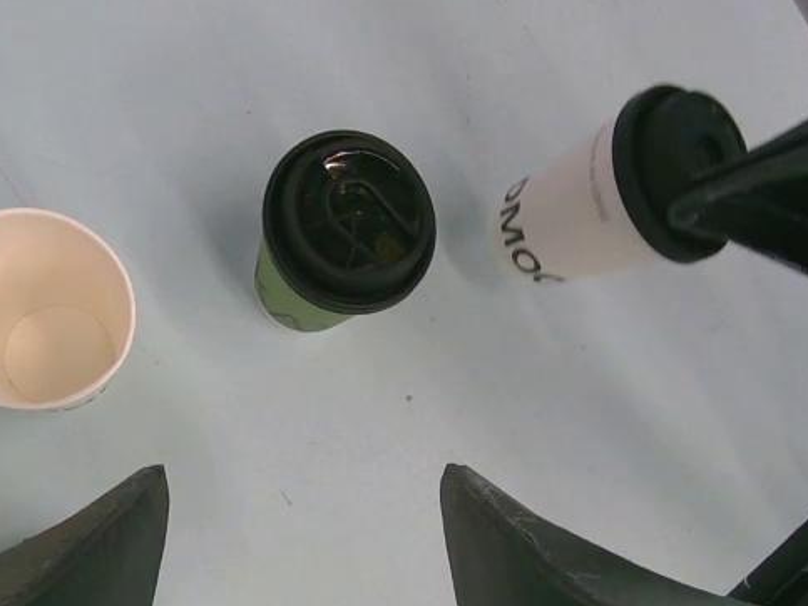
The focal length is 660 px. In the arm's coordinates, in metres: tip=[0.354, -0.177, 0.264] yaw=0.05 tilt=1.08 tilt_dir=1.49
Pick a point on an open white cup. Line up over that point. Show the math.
Open white cup: at (24, 308)
Spot straight below the gripper: (210, 505)
Gap right in the picture: about -0.108 m
Gap up in the picture: about 0.109 m
Picture right, in the arm's axes = (cos(yaw), sin(yaw)) = (cos(0.05), sin(0.05)) = (0.999, 0.050)
Picture up, in the arm's axes = (-sin(yaw), cos(yaw)) = (-0.050, 0.999)
Move = gap right * picture right + gap up * picture up = -0.108 * (0.999, 0.050) + 0.109 * (-0.050, 0.999) = (-0.113, 0.103) m
New position = tip + move = (0.354, -0.177) + (-0.113, 0.103) = (0.241, -0.074) m
Distance to move = sqrt((-0.113)^2 + 0.103^2) = 0.153 m
Lined up before moving (within 0.02 m)? 0.153 >= 0.02, so no
